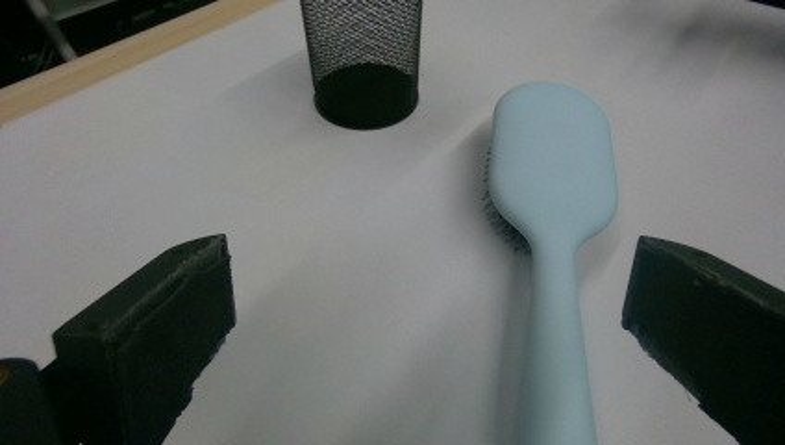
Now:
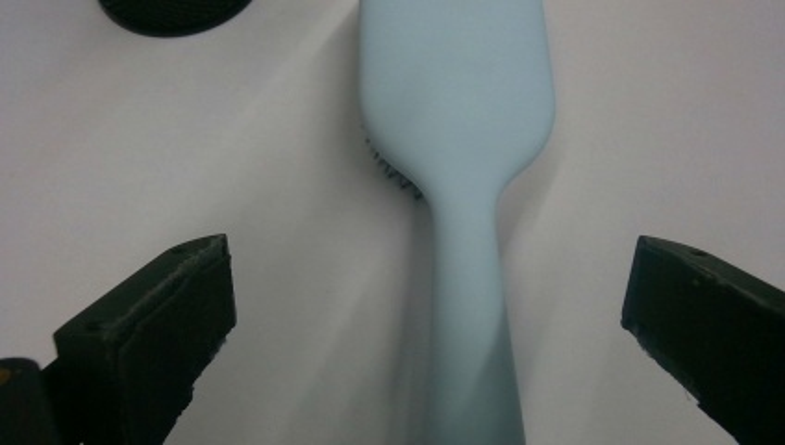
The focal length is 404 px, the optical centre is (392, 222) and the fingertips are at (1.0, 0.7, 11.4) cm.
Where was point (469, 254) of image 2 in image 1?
[558, 281]
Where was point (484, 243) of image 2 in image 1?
[568, 275]
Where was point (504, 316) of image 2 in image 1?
[580, 328]
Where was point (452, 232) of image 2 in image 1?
[547, 265]
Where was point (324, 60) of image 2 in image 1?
[457, 155]
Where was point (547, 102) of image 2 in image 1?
[613, 192]
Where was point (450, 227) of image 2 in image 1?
[546, 262]
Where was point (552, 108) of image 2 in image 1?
[617, 196]
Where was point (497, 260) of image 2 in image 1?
[575, 290]
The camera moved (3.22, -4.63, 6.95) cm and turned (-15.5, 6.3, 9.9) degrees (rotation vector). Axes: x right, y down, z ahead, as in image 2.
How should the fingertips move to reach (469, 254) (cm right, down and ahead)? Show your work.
In image 1: (558, 281)
Lens distortion: small
With the camera's turn undone = (558, 281) rotated by (15.5, -6.3, -9.9) degrees = (507, 146)
Parallax in y = 146 - 254 = -108 px
Pixels from centre = 146 - 222 = -76 px
Depth = (focal length · move down - pixels from centre · move ahead) / parallax = (404 · (-4.63) - (-76) · 6.95) / (-108) = (-1870.52 - (-528.2)) / (-108) = -1342.32 / (-108) = 12.4 cm
Right of the camera = (x - centre x) · depth / focal length = (469 - 392) · 12.4 / 404 = 2.4 cm
Down from the camera = (y - centre y) · depth / focal length = (254 - 222) · 12.4 / 404 = 1.0 cm
Offset = (right, down, depth) - fingertips = (2.4, 1.0, 12.4) - (1.0, 0.7, 11.4) = (1.4, 0.3, 1.0) cm
Would closing now pinch that exact spot? maybe
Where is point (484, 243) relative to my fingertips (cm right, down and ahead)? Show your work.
In image 1: (568, 275)
Lens distortion: small
With the camera's turn undone = (568, 275) rotated by (15.5, -6.3, -9.9) degrees = (516, 139)
Parallax in y = 139 - 243 = -104 px
Pixels from centre = 139 - 222 = -83 px
Depth = (focal length · move down - pixels from centre · move ahead) / parallax = (404 · (-4.63) - (-83) · 6.95) / (-104) = (-1870.52 - (-576.85)) / (-104) = -1293.67 / (-104) = 12.4 cm
Right of the camera = (x - centre x) · depth / focal length = (484 - 392) · 12.4 / 404 = 2.8 cm
Down from the camera = (y - centre y) · depth / focal length = (243 - 222) · 12.4 / 404 = 0.6 cm
Offset = (right, down, depth) - fingertips = (2.8, 0.6, 12.4) - (1.0, 0.7, 11.4) = (1.8, -0.1, 1.0) cm
Would closing now pinch that exact spot? maybe
